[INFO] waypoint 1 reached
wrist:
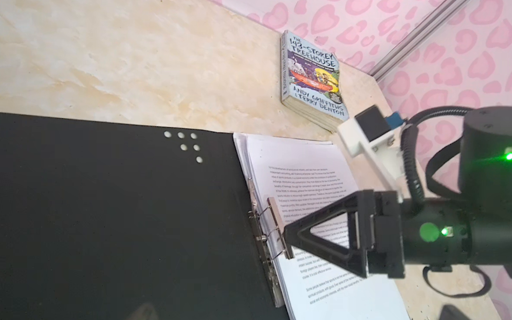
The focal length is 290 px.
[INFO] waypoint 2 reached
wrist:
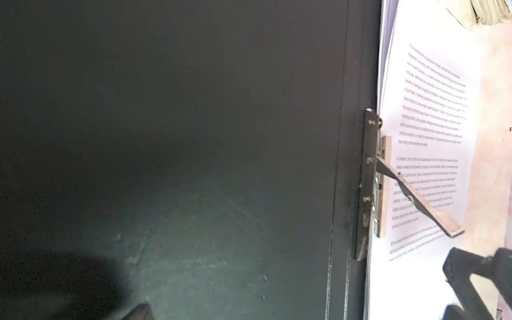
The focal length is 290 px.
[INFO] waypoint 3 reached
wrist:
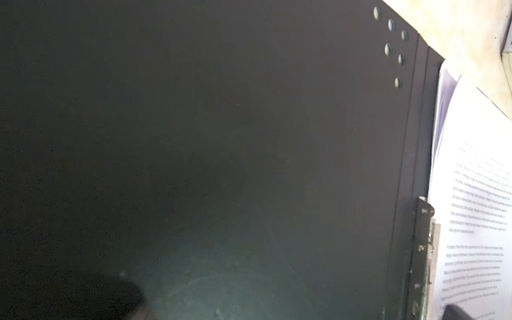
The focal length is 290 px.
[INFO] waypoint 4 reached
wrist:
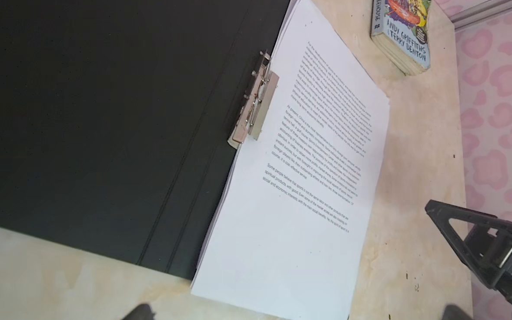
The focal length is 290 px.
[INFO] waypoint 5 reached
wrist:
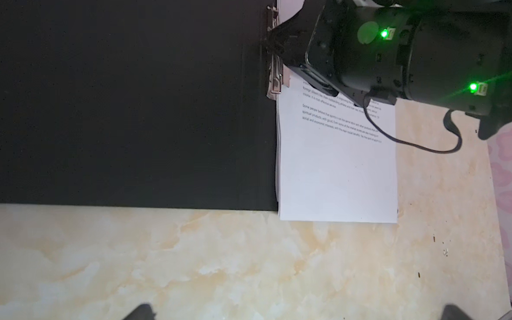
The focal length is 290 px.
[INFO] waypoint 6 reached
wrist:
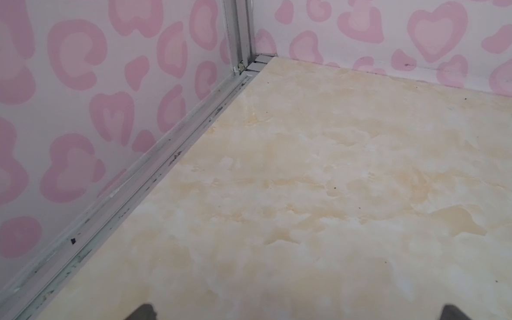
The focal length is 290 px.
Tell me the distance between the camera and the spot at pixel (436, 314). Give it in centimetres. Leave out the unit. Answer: 17.7
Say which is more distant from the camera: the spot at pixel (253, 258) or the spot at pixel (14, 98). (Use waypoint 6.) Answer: spot at pixel (14, 98)
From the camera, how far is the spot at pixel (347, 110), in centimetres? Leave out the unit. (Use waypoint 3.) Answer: 15.2
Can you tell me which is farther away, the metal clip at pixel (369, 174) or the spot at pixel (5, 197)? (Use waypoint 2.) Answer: metal clip at pixel (369, 174)
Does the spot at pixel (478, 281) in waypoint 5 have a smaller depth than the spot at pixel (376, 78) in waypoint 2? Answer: no
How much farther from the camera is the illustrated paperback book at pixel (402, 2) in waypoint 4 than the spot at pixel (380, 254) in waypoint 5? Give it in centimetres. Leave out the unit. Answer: 9.4
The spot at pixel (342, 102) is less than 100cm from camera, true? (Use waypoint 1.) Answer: yes
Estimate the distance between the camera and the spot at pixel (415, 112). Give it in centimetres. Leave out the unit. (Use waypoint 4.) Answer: 50.6
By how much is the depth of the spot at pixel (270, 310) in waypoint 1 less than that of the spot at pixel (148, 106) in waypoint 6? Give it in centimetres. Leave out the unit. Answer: 8.0
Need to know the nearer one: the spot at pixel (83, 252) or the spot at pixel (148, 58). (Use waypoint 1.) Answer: spot at pixel (83, 252)
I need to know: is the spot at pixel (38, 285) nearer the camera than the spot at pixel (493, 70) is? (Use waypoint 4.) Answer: yes
